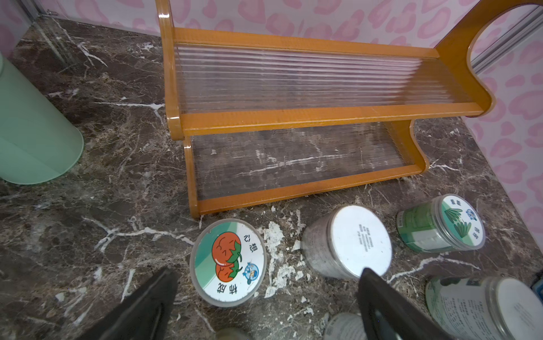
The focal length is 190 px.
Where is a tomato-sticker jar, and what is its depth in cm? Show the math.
Position in the image: (228, 262)
Opposite edges: (190, 262), (266, 262)
Span in pixels = 266 − 190 = 76 px
Real span ≈ 8.1 cm
Depth = focal length × real span / span in pixels = 190 × 8.1 / 76 = 20.2 cm
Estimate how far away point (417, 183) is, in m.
0.429
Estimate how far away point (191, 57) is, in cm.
22.5
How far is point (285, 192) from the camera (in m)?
0.323
